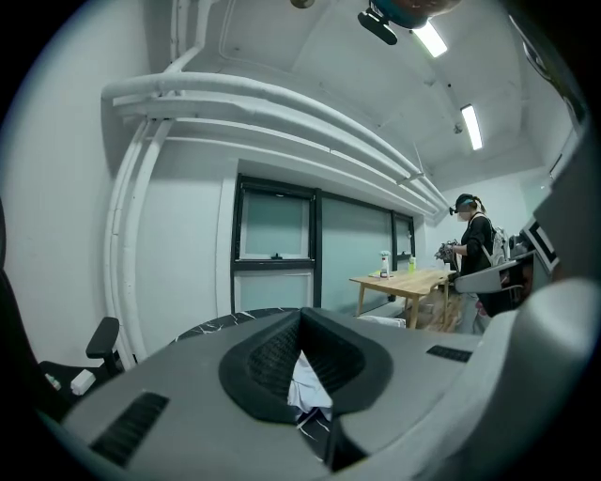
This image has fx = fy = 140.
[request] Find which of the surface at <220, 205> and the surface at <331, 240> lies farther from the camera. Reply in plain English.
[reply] My answer is the surface at <331, 240>.
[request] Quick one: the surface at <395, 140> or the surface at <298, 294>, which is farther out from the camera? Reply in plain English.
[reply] The surface at <395, 140> lies farther out.
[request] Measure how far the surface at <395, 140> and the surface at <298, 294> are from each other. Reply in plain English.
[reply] About 3.20 meters apart.
